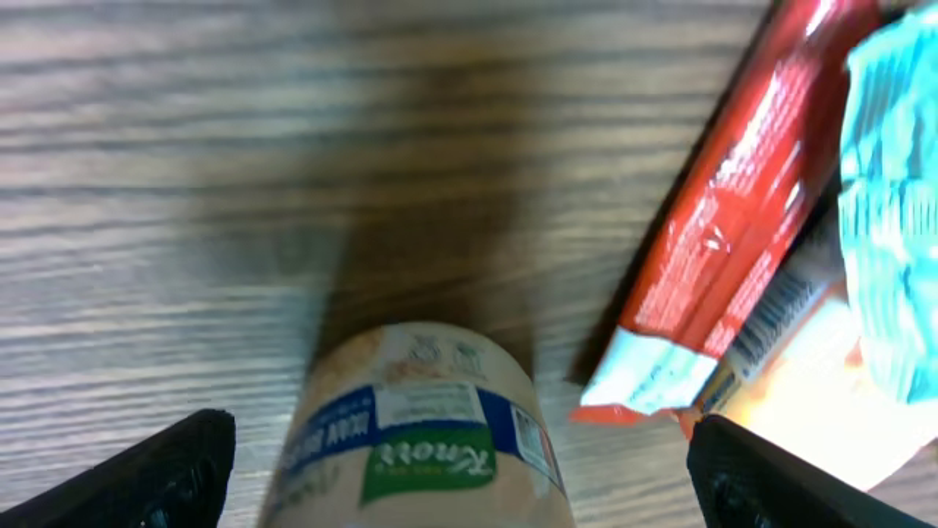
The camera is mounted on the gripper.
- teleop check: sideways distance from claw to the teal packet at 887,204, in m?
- It comes to 0.08 m to the right.
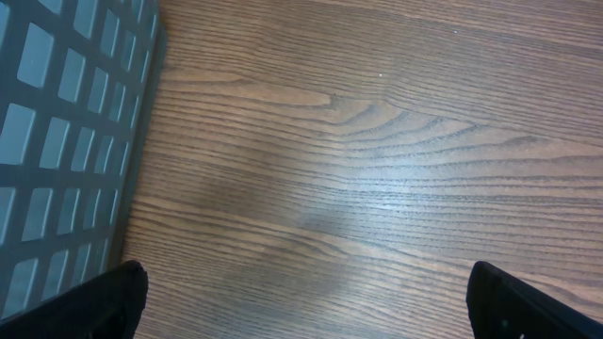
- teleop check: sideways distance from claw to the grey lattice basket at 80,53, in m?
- It comes to 0.12 m to the left.
